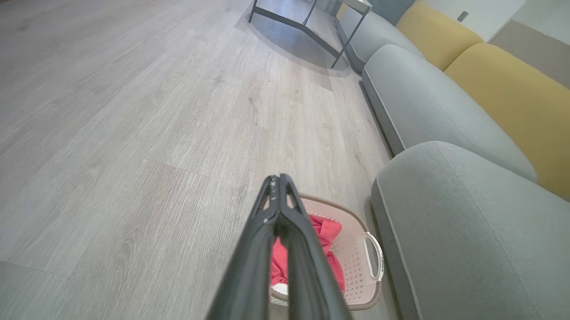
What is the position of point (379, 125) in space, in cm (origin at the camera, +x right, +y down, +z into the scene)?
(59.2, -16.7, 134.1)

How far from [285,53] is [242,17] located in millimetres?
484

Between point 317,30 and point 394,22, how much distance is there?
1.10 meters

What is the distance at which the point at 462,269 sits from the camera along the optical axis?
44.9 cm

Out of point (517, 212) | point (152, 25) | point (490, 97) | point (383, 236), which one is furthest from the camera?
point (490, 97)

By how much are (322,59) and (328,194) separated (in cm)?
134.2

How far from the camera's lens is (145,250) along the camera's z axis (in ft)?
1.51

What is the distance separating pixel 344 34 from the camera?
2285 millimetres

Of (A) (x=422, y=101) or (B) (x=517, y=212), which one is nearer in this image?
(B) (x=517, y=212)

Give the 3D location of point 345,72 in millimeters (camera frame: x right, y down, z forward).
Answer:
(511, -659, 1777)

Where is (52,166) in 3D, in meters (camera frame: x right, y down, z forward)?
(-0.549, 0.033, 0.495)

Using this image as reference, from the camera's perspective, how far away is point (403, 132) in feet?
3.52

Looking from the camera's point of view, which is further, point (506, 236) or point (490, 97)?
point (490, 97)

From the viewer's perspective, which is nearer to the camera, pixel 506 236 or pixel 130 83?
pixel 506 236

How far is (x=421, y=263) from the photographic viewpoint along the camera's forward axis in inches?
20.60

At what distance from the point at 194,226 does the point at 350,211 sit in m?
0.40

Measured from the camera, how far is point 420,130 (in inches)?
38.71

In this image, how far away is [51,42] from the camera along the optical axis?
0.74 m

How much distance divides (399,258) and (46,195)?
86.5 centimetres

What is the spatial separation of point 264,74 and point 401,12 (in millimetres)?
2400

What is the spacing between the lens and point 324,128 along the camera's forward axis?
3.511 ft

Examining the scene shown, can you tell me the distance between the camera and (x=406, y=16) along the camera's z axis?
2.47 metres

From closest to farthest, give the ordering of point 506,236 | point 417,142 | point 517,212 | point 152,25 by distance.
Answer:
point 506,236 → point 517,212 → point 417,142 → point 152,25
